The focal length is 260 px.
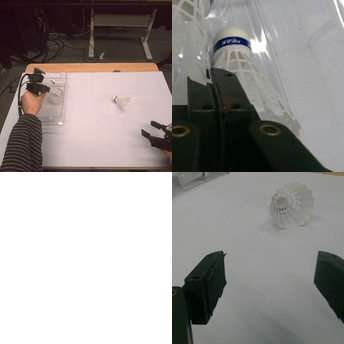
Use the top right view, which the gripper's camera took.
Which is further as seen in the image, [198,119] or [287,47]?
[287,47]

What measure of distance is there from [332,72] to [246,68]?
0.310 feet

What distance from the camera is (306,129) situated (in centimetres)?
20.2

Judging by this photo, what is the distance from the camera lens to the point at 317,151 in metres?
0.200

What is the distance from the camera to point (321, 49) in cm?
22.7

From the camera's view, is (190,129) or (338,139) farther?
(338,139)

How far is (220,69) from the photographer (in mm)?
129

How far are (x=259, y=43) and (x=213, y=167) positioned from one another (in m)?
0.136

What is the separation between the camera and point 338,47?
233 millimetres

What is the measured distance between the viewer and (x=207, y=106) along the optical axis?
3.58 inches

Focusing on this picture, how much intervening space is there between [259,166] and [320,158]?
138mm

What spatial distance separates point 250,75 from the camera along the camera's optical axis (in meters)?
0.147

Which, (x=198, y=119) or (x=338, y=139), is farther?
(x=338, y=139)

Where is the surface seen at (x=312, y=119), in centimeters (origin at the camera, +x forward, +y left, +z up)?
(20.6, -3.9, -2.6)

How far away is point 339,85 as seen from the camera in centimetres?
22.3

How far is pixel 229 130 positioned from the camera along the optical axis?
0.284 ft

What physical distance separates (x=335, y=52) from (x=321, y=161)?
0.292ft

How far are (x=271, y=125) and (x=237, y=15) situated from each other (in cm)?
14.1

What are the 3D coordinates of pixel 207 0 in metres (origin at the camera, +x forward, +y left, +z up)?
(0.134, 0.026, 0.044)

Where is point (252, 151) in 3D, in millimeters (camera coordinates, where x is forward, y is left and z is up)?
(77, 2, -19)
